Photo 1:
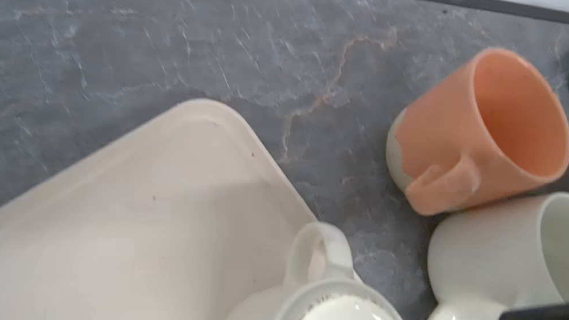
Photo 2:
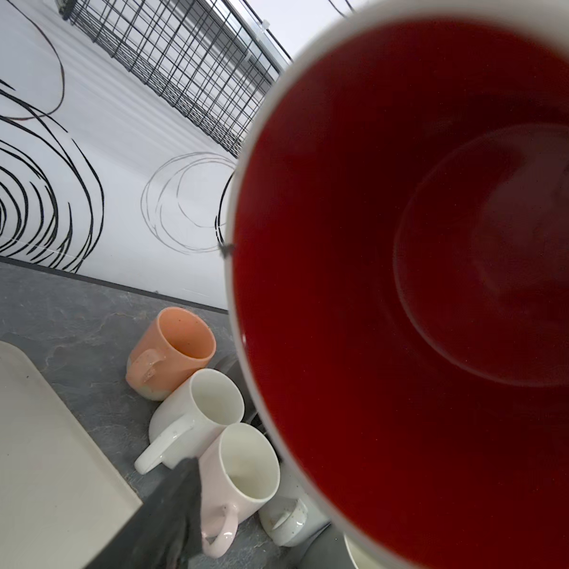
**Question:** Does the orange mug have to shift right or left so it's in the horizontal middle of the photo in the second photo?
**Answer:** right

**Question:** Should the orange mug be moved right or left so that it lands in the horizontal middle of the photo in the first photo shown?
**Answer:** left

